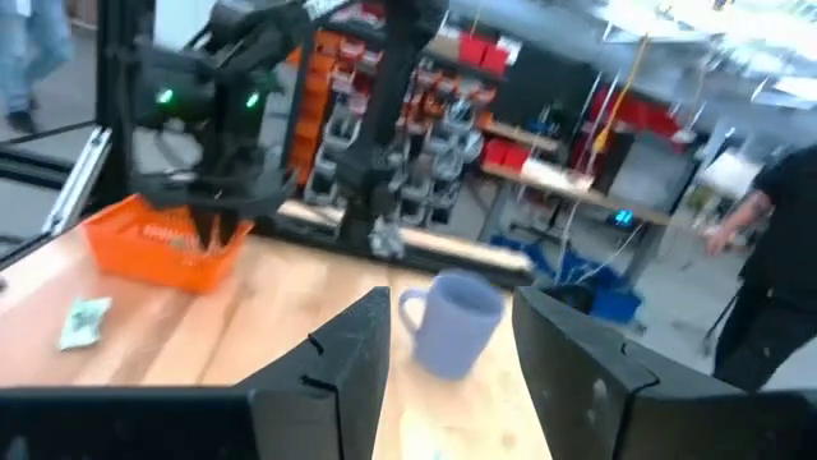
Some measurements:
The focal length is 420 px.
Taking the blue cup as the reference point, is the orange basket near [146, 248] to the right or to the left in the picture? left
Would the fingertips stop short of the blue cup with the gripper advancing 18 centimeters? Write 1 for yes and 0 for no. 1
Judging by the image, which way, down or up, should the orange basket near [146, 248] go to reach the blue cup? down
